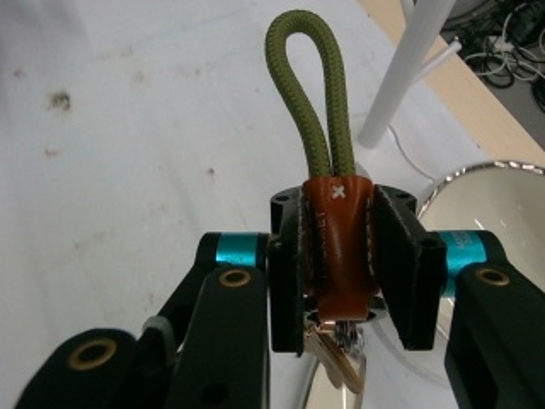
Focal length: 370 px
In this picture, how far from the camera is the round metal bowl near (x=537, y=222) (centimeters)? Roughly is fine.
roughly 24 centimetres

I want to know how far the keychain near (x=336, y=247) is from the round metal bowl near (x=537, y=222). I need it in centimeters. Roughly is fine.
roughly 22 centimetres

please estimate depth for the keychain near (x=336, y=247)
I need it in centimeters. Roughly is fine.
roughly 9 centimetres

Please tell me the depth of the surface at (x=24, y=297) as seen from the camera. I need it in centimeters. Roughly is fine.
roughly 28 centimetres

